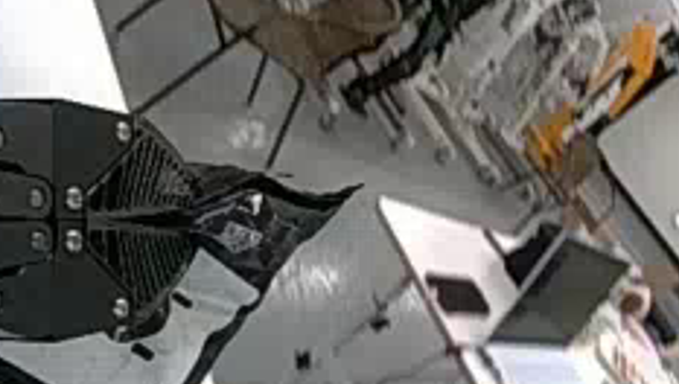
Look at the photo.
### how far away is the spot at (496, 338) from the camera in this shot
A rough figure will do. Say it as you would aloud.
one hundred four centimetres

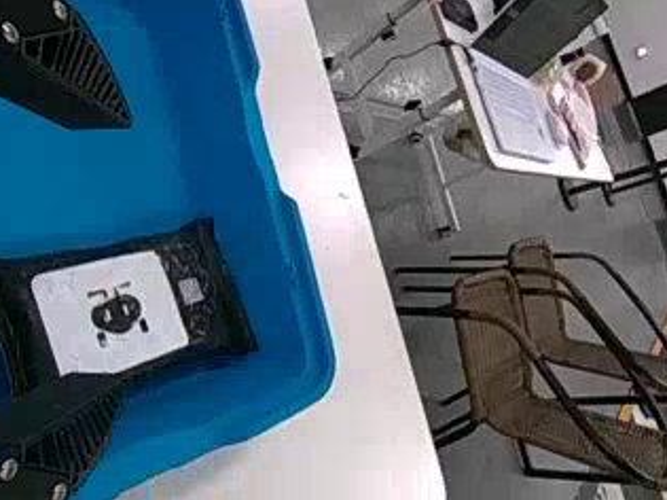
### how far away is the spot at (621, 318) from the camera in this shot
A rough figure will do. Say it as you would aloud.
four hundred sixty-one centimetres

